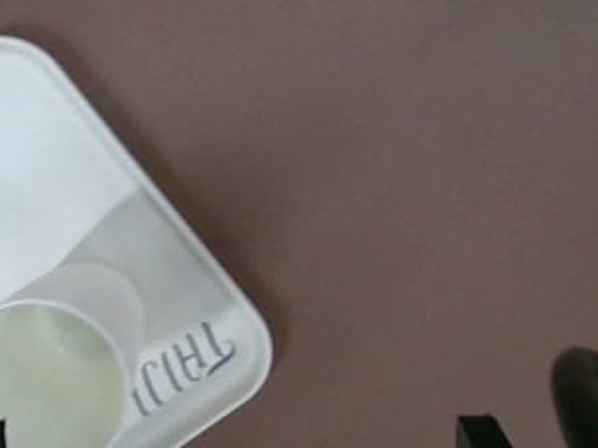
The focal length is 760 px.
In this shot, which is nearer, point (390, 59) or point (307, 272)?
point (390, 59)

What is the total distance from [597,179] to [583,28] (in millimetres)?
74

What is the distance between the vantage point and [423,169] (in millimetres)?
373

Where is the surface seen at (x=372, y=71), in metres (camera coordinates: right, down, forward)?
(0.035, -0.073, 0.360)

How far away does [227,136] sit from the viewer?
36.9 centimetres

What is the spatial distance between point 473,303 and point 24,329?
0.729ft

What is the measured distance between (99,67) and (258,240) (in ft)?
0.38

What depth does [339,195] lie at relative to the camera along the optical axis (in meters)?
0.38

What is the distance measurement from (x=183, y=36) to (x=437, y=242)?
0.526 ft

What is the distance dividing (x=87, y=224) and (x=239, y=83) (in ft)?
0.34

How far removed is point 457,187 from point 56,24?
209 mm

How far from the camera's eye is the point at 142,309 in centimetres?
38.9

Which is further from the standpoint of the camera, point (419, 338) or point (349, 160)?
point (419, 338)

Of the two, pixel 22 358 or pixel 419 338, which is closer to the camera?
pixel 22 358

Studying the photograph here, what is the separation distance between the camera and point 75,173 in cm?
36.9

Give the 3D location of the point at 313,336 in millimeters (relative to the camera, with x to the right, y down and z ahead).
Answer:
(7, 57, 397)

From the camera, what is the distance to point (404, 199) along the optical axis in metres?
0.38

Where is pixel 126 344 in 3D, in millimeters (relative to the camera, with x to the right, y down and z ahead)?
(-76, 53, 340)

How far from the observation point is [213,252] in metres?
0.39

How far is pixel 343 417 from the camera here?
0.41 metres

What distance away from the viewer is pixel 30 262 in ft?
1.26
